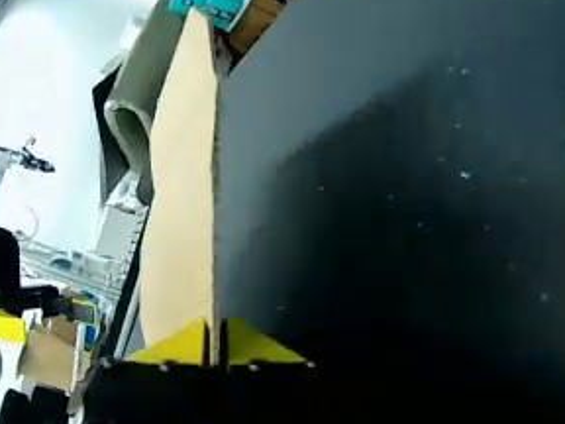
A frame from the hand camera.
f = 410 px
Query: For this image, determine the depth of the spot at pixel (469, 128).
Result: About 5.9 in.
Query: For this image, determine the depth of the spot at pixel (324, 273).
Result: About 8.5 in.
Query: For this image, determine the depth of the spot at pixel (228, 167).
Result: About 18.9 in.
Query: For this image, determine the depth of the spot at pixel (93, 6).
Result: About 115.4 in.
Query: For this image, determine the depth of the spot at pixel (232, 214).
Result: About 15.9 in.
